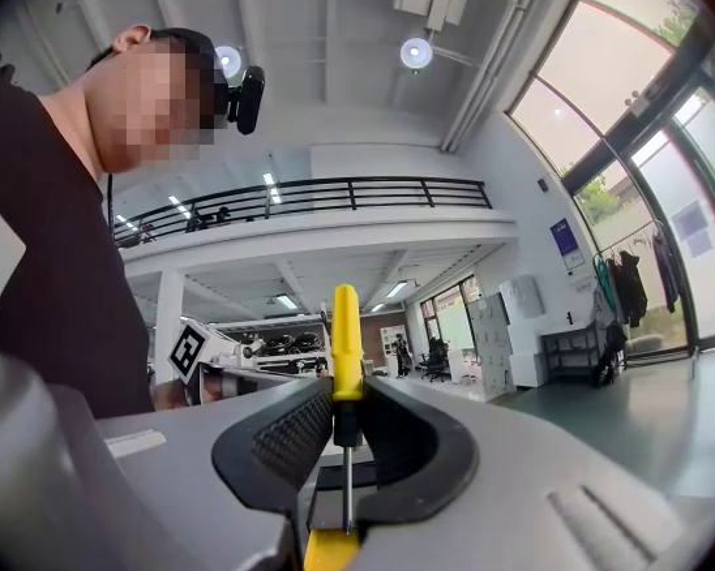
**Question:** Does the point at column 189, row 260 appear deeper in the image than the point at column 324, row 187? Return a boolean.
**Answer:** False

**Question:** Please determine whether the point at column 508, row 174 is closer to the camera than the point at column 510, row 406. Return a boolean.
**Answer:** False

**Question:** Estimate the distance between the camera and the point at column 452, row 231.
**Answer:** 2.63 m.

